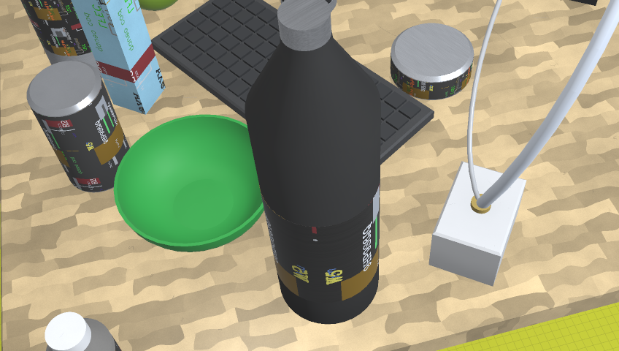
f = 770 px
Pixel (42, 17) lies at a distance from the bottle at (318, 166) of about 43.2 centimetres.
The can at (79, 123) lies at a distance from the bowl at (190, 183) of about 12.7 centimetres.
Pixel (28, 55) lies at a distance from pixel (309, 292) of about 47.3 centimetres.
